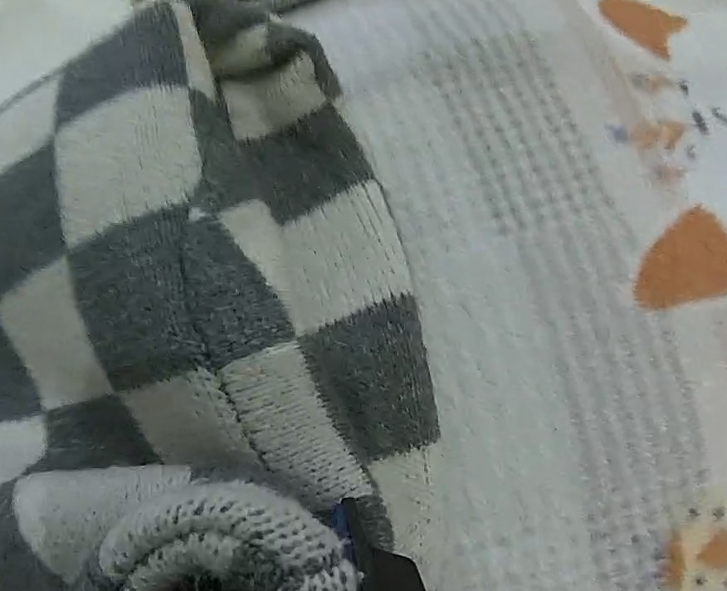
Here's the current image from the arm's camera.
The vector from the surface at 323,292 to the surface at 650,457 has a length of 112 mm.
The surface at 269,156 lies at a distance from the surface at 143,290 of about 65 mm.
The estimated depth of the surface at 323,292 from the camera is 140 mm.
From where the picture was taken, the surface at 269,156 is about 156 mm away.
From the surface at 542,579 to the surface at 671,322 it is 91 mm.
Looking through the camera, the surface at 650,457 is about 135 mm away.
